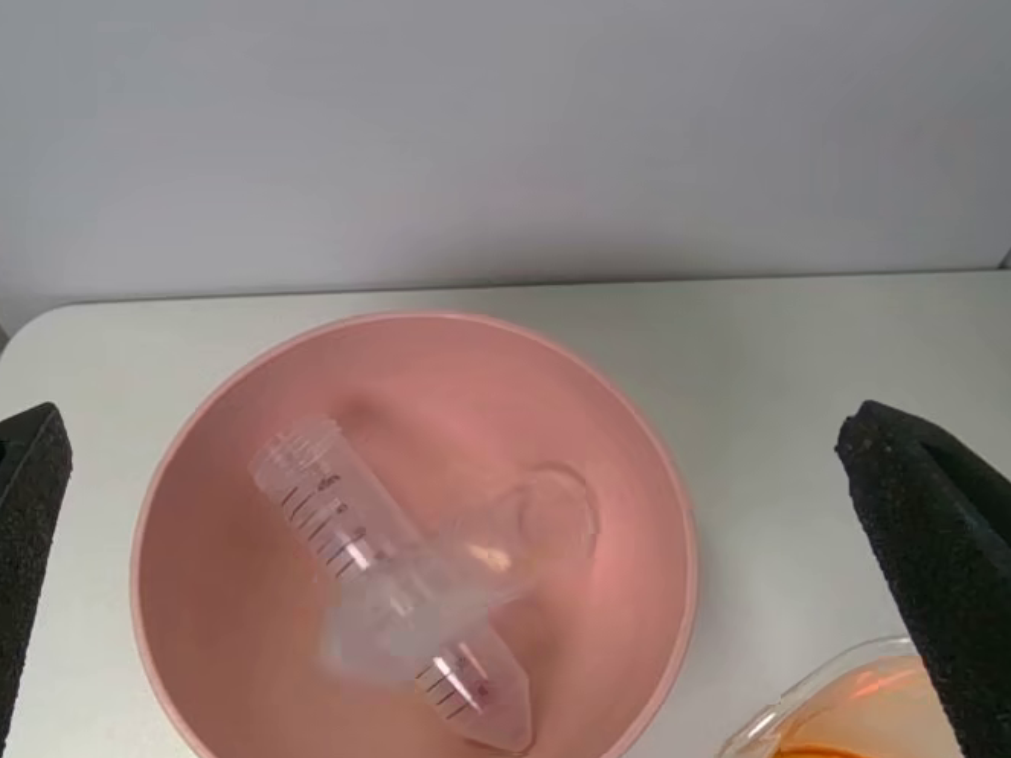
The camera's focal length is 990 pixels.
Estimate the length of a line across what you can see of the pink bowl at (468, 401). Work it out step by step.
Actual span ≈ 14.8 cm
Edges: (133, 576), (696, 576)
Span in the image = 696 - 133 = 563 px
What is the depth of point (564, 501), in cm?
30.3
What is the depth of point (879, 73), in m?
0.29
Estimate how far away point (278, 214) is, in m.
0.35
